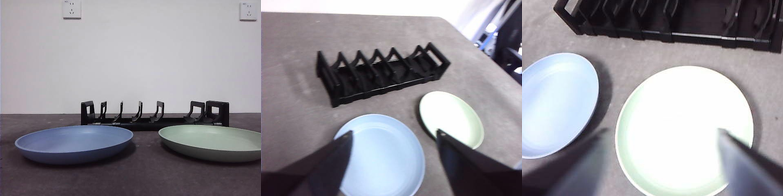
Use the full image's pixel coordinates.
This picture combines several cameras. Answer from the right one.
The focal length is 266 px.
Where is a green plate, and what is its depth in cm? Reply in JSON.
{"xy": [685, 132], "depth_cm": 40.1}
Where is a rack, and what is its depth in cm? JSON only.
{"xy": [678, 9], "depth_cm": 49.3}
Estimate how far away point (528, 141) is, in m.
0.47
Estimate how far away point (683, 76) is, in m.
0.44
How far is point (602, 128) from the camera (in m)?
0.44
